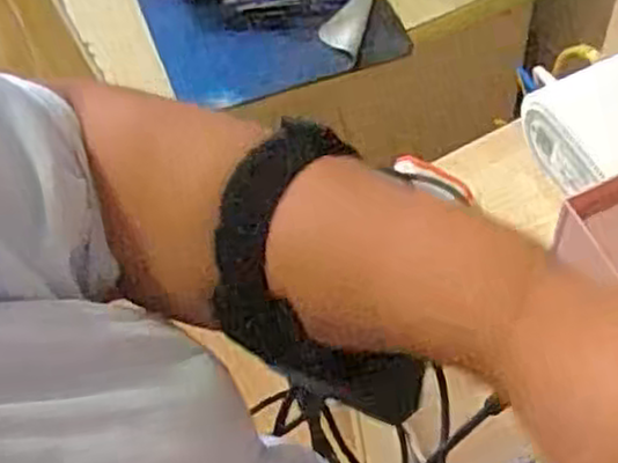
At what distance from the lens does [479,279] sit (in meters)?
0.244

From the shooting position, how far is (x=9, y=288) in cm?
25.4

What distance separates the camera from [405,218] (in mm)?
268

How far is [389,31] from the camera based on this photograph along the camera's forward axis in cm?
77.9

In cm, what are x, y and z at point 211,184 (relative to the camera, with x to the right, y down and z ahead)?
(-3.2, -1.6, 30.6)

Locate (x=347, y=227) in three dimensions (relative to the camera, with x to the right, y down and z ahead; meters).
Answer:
(0.014, -0.001, 0.275)

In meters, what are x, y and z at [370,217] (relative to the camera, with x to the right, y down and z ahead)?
(0.021, -0.005, 0.273)

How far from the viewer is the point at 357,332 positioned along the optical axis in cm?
27.7

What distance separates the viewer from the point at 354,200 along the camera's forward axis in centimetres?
27.9

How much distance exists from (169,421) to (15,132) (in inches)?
4.13

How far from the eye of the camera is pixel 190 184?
12.13 inches

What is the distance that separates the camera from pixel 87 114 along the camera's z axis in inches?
12.62

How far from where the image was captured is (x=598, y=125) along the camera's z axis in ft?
1.980
